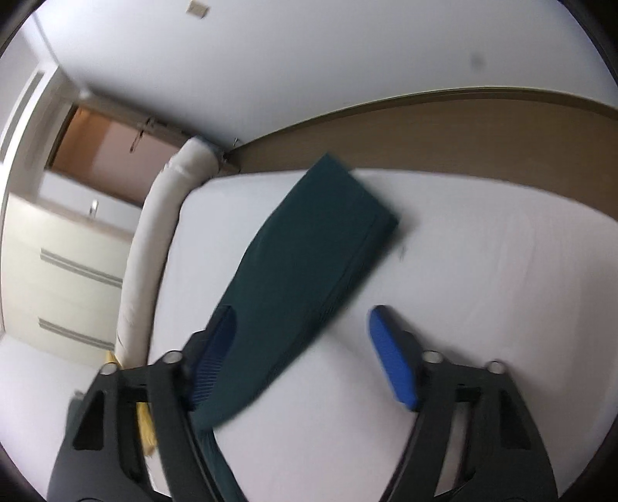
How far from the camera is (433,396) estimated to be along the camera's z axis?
0.06 meters

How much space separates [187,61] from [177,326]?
1.21m

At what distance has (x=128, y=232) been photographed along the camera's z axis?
1.93 meters

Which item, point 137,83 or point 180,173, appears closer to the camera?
point 180,173

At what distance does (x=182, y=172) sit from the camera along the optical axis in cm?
63.9

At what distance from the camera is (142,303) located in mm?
670

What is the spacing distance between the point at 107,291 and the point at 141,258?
1.83 metres

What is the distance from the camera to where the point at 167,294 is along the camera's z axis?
0.59m

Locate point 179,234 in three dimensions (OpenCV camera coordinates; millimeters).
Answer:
(-361, -42, 637)

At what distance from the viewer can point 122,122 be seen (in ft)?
4.35

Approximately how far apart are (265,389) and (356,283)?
0.12 meters

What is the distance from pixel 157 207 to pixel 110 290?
6.319 ft

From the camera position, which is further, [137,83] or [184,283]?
[137,83]

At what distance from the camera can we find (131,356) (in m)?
0.68

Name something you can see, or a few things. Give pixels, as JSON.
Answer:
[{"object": "wooden floor", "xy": [464, 128]}]

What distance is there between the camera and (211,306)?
0.30 m

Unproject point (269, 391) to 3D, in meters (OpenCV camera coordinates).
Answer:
(-0.026, 0.116, 0.168)

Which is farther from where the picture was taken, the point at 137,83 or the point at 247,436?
the point at 137,83
